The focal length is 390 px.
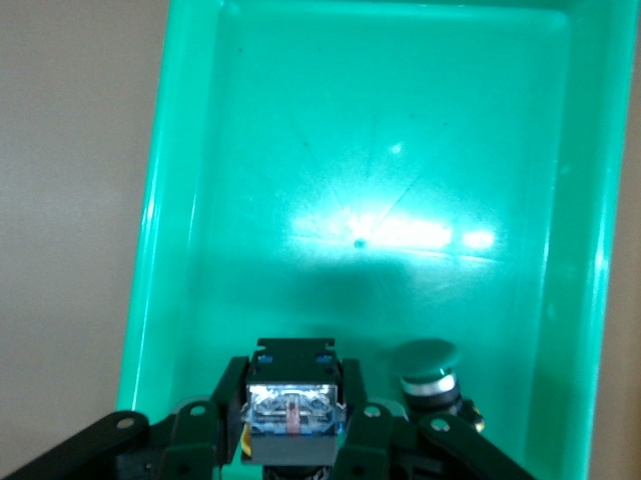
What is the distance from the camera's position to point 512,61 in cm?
22.4

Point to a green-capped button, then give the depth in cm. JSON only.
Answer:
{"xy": [430, 375], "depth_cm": 19.6}

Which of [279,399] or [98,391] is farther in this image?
[98,391]

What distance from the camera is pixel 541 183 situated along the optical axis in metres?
0.219

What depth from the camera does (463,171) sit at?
8.86 inches

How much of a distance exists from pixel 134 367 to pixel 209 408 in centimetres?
12.9

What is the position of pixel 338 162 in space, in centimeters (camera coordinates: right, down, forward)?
(0.9, -4.8, 23.4)

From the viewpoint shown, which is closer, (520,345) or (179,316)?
(520,345)

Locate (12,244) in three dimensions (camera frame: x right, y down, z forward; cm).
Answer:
(-21.0, 0.2, 25.9)

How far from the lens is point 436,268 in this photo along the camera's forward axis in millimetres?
225

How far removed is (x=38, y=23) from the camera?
263 mm

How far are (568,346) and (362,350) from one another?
11.0 centimetres

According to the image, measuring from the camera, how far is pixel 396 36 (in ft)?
0.763

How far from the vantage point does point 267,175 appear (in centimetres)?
23.9

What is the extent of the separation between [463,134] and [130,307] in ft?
0.714

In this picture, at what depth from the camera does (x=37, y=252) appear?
257 millimetres

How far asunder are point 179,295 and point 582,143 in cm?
24.8

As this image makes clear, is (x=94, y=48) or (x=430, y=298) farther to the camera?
(x=94, y=48)
